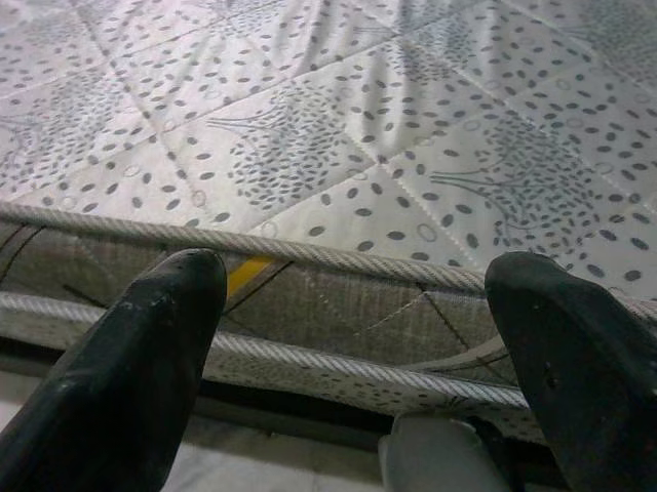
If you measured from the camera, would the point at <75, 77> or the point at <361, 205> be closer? point at <361, 205>
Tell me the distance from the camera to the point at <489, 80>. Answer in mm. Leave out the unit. 286
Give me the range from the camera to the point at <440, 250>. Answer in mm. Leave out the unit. 216
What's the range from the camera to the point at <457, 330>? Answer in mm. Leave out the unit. 213
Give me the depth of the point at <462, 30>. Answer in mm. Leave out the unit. 321
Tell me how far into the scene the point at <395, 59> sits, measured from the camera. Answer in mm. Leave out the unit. 303
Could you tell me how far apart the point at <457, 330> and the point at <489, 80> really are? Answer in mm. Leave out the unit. 180
